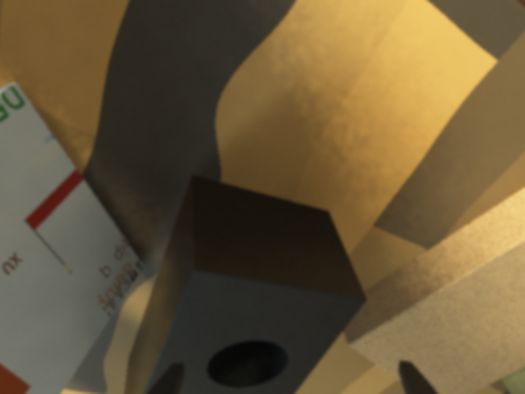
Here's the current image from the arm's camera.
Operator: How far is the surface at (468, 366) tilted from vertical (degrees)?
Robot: 90 degrees.
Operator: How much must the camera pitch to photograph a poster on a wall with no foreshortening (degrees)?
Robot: 54 degrees.
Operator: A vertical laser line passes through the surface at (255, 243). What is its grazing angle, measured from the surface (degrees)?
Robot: 0 degrees.
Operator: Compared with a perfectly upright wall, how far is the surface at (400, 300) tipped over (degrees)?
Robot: 1 degree.
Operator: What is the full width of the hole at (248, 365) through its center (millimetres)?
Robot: 31 mm.
